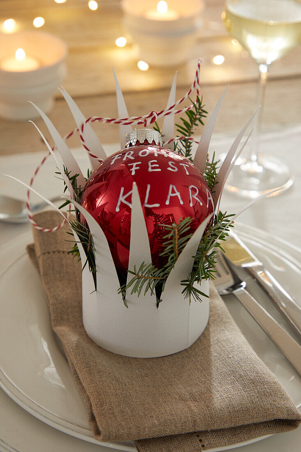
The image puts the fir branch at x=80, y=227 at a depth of 41 cm.
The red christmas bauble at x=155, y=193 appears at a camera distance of 39 cm.
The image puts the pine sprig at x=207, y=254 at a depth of 40 cm.
